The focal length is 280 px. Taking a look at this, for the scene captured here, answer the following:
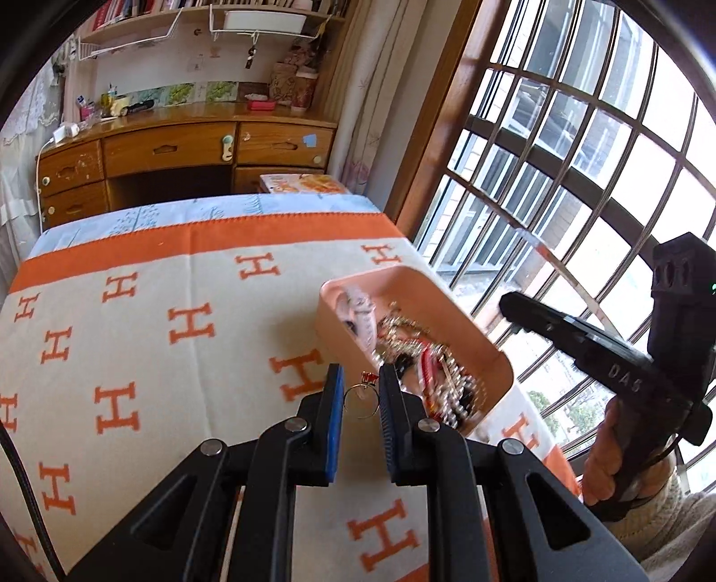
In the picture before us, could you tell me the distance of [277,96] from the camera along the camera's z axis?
36.80 inches

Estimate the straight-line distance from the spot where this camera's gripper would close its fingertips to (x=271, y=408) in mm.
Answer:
106

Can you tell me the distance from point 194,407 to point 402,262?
31.6 centimetres

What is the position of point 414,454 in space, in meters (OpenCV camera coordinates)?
(0.016, 0.042, 0.068)

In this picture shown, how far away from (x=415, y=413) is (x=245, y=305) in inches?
8.71

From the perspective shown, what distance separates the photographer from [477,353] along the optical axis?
0.854ft

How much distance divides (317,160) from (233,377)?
0.887 m

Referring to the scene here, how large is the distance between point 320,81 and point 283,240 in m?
1.034

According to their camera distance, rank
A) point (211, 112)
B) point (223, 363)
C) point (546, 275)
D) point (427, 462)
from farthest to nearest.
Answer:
point (211, 112), point (546, 275), point (223, 363), point (427, 462)

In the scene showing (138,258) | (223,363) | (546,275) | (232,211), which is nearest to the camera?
(223,363)

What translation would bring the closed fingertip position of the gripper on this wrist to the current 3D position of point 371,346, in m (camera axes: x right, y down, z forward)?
(0.012, -0.001, 0.086)

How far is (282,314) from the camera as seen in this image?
26.6cm

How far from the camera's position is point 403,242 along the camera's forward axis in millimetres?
427

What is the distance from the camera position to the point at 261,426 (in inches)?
7.30

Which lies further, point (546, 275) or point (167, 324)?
point (546, 275)

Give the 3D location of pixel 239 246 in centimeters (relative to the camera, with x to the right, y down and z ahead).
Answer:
(-14.7, -7.1, 32.0)

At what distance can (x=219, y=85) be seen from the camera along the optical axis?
2.838 feet

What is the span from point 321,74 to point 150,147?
0.769 m

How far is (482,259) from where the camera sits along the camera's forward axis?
1.486m

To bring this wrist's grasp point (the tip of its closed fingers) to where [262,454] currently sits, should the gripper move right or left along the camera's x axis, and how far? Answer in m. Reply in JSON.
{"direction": "left", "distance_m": 0.024}

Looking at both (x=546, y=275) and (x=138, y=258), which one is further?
(x=546, y=275)

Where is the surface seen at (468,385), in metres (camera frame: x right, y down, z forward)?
(0.107, 0.078, 0.239)

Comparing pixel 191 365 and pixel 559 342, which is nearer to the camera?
pixel 559 342

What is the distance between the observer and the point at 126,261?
0.250 meters

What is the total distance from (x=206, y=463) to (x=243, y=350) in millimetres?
184

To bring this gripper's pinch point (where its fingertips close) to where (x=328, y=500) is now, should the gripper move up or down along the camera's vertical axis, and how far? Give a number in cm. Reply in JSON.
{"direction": "down", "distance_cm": 10.5}

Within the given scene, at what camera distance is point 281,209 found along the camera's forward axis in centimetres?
41.1
